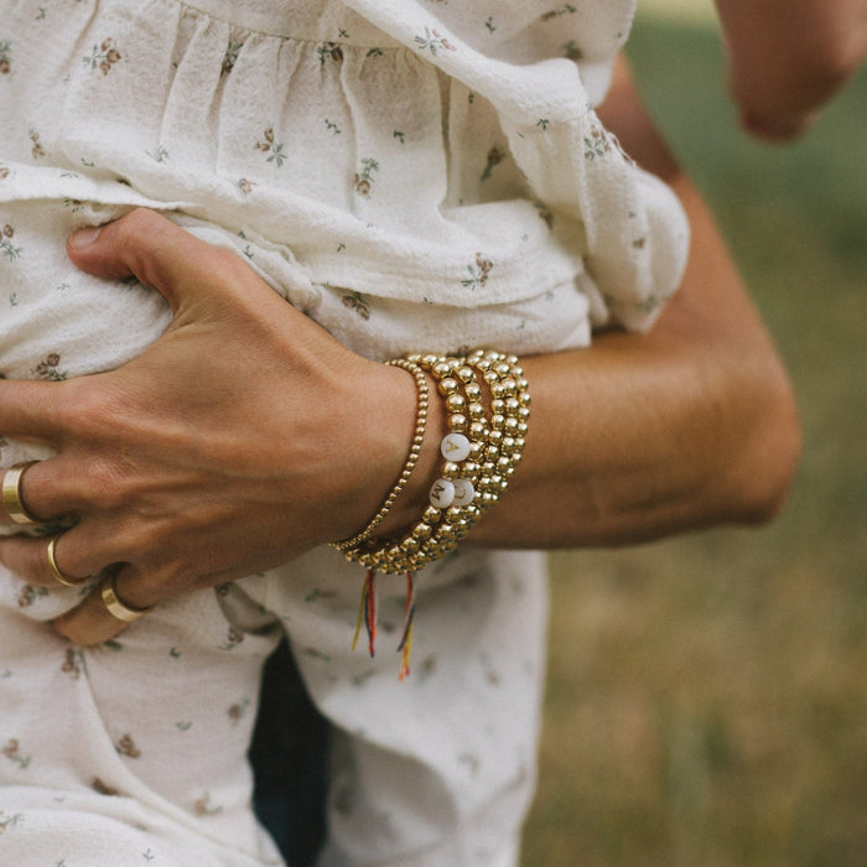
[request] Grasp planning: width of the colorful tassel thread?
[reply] 1.9 cm
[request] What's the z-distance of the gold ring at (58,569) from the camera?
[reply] 42.7 cm
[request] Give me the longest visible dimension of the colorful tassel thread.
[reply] 3.6 cm
